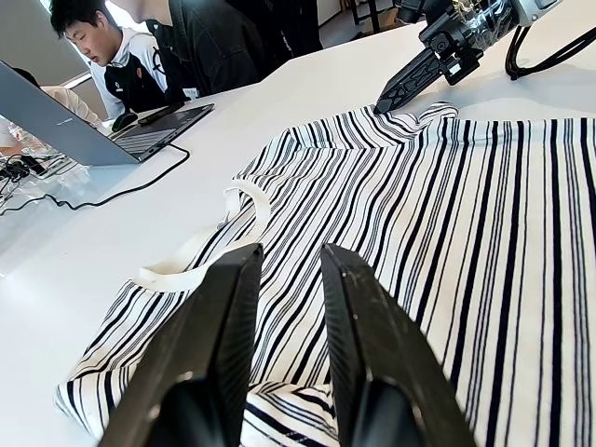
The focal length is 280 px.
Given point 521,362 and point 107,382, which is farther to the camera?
point 107,382

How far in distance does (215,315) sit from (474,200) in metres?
0.211

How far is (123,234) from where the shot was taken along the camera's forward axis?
0.380 meters

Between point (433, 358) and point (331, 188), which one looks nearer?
point (433, 358)

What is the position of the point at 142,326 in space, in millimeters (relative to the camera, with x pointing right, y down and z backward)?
(-127, 71, -229)

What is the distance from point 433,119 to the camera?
11.51 inches

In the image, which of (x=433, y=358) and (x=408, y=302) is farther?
(x=408, y=302)

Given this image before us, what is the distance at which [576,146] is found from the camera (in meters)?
0.208

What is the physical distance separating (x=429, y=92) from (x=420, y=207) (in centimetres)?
22.9

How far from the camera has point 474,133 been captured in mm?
257

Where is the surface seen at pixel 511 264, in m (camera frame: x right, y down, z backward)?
(0.122, 0.015, -0.162)

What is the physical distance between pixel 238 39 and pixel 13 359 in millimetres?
941

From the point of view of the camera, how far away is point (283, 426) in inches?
5.07

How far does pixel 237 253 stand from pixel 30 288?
434 millimetres

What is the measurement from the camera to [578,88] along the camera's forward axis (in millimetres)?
262

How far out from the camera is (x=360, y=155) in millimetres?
307

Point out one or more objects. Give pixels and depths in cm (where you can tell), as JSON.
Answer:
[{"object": "cable", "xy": [114, 196]}, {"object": "open laptop", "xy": [85, 130], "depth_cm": 52.3}]

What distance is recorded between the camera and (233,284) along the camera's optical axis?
0.071m
